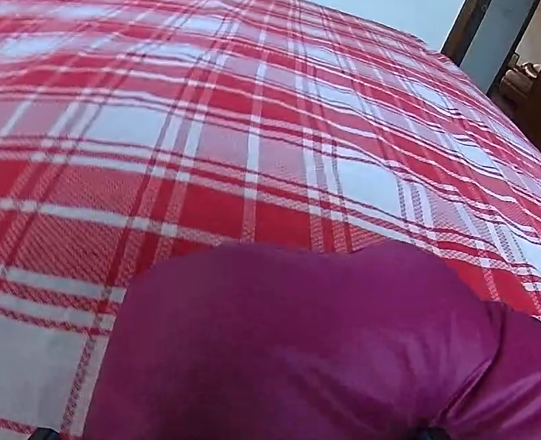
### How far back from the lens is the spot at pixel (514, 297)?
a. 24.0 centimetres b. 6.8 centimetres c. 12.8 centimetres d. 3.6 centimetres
a. 24.0 centimetres

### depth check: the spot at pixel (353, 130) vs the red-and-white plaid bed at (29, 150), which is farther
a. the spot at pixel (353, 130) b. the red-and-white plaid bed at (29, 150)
a. the spot at pixel (353, 130)

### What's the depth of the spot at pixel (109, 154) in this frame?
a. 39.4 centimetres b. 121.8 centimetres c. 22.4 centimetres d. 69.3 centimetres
c. 22.4 centimetres

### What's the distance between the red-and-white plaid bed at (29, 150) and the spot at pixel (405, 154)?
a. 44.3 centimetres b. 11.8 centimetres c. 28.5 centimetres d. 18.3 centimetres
c. 28.5 centimetres

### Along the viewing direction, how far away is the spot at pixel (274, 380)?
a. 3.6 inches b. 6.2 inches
a. 3.6 inches

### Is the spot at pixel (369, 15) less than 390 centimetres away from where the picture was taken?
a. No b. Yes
b. Yes

